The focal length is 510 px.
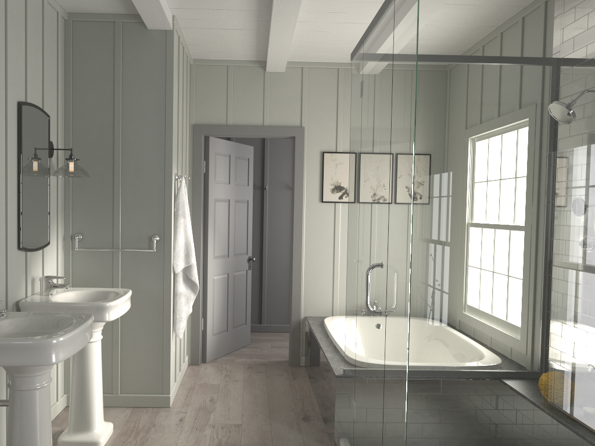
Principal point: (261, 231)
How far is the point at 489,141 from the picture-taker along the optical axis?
182cm

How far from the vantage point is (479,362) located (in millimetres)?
1850

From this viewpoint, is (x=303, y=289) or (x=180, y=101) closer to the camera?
(x=180, y=101)

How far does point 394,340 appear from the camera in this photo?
2.01 metres

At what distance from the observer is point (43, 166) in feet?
10.5

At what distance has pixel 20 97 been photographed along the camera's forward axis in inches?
114

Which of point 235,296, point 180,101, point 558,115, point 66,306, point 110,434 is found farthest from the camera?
point 235,296

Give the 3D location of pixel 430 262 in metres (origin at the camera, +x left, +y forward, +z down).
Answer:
(-0.60, 1.83, 0.11)

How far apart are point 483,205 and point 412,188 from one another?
0.86ft

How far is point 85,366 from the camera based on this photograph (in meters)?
3.08

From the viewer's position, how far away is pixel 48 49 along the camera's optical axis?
10.8 feet

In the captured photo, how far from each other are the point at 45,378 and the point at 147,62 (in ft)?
7.43

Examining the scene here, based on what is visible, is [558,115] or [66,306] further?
[66,306]

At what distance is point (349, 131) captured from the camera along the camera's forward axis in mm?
4678

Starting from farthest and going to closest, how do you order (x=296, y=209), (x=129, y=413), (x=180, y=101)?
1. (x=296, y=209)
2. (x=180, y=101)
3. (x=129, y=413)

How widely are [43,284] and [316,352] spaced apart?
2010 mm

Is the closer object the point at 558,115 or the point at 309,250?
the point at 558,115

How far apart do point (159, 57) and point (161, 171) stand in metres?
0.79

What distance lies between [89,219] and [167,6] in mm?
1542

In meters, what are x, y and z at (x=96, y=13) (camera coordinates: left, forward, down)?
(1.15, 3.57, -1.51)

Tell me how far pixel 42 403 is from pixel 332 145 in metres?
3.27

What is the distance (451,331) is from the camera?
1.84m

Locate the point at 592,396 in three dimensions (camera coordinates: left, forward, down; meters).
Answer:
(-1.20, 1.86, 0.60)
